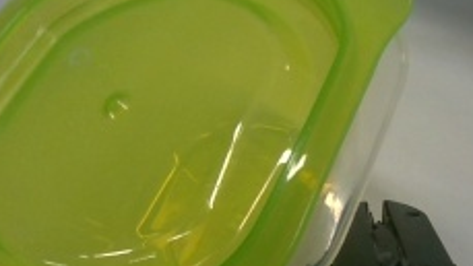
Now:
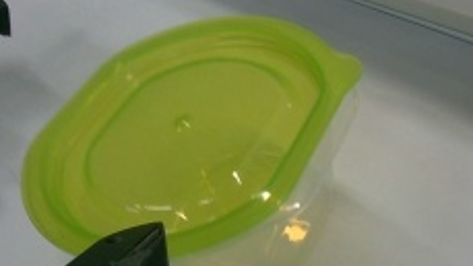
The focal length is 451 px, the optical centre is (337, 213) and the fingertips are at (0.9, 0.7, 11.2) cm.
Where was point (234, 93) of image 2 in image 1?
[193, 45]
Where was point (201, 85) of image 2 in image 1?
[145, 33]
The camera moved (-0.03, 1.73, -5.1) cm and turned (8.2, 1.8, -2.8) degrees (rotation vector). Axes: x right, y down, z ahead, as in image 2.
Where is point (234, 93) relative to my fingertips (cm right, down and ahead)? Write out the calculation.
Same point in image 1: (193, 45)
Lens distortion: small
Corrected for the turn = (193, 45) rotated by (-8.2, -1.8, 2.8) degrees = (190, 107)
Parallax in x = 190 - 234 = -44 px
Pixels from centre = 190 - 337 = -147 px
Depth = (focal length * move right - pixels from centre * move ahead) / parallax = (451 * (-0.03) - (-147) * (-5.1)) / (-44) = (-13.53 - 749.7) / (-44) = -763.23 / (-44) = 17.3 cm
Right of the camera = (x - centre x) * depth / focal length = (234 - 337) * 17.3 / 451 = -4.0 cm
Down from the camera = (y - centre y) * depth / focal length = (93 - 213) * 17.3 / 451 = -4.6 cm
From the fingertips = (right, down, depth) - fingertips = (-4.0, -4.6, 17.3) - (0.9, 0.7, 11.2) = (-4.9, -5.3, 6.1) cm
Between the fingers? no
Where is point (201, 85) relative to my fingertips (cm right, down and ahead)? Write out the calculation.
Same point in image 1: (145, 33)
Lens distortion: small
Corrected for the turn = (145, 33) rotated by (-8.2, -1.8, 2.8) degrees = (145, 93)
Parallax in x = 145 - 201 = -56 px
Pixels from centre = 145 - 337 = -192 px
Depth = (focal length * move right - pixels from centre * move ahead) / parallax = (451 * (-0.03) - (-192) * (-5.1)) / (-56) = (-13.53 - 979.2) / (-56) = -992.73 / (-56) = 17.7 cm
Right of the camera = (x - centre x) * depth / focal length = (201 - 337) * 17.7 / 451 = -5.3 cm
Down from the camera = (y - centre y) * depth / focal length = (85 - 213) * 17.7 / 451 = -5.0 cm
From the fingertips = (right, down, depth) - fingertips = (-5.3, -5.0, 17.7) - (0.9, 0.7, 11.2) = (-6.2, -5.7, 6.5) cm
Between the fingers? no
